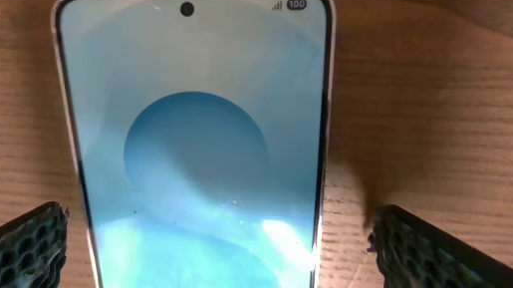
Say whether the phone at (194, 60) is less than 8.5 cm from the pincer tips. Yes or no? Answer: Yes.
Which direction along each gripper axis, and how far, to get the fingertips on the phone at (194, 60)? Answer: 0.5 cm left, 4.8 cm up, 0.6 cm forward.
